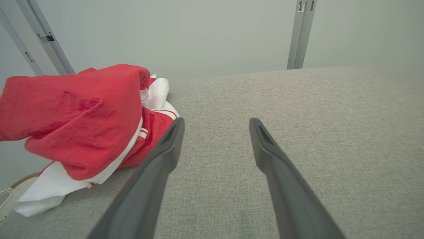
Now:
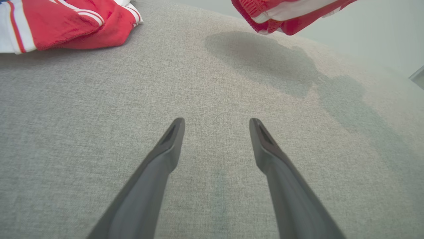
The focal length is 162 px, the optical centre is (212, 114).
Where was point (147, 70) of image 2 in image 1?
[191, 173]
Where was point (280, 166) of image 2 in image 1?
on the gripper
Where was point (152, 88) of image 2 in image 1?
[198, 195]
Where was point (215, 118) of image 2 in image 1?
[267, 222]
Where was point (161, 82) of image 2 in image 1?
[206, 186]
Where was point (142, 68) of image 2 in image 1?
[187, 172]
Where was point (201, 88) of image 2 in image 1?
[245, 182]
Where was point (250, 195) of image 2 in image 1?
out of view
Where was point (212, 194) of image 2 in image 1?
out of view
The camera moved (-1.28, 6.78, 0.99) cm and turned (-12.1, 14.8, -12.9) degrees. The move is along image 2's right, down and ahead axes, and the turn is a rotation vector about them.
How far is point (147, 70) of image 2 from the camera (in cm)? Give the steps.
Match in image 1: (191, 173)
Lens distortion: small
Corrected for the turn = (191, 173) rotated by (12.1, -14.8, 12.9) degrees = (139, 129)
Shift in y = 129 - 70 = 59 px
Pixels from centre = 129 - 114 = 15 px
Depth = (focal length * move down - pixels from centre * move ahead) / shift = (162 * 6.78 - 15 * 0.99) / 59 = (1098.36 - 14.85) / 59 = 1083.51 / 59 = 18.4 cm
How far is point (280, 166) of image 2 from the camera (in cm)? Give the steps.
Match in image 1: it moves with the camera, so can't triangulate
Depth ~ 7.1 cm
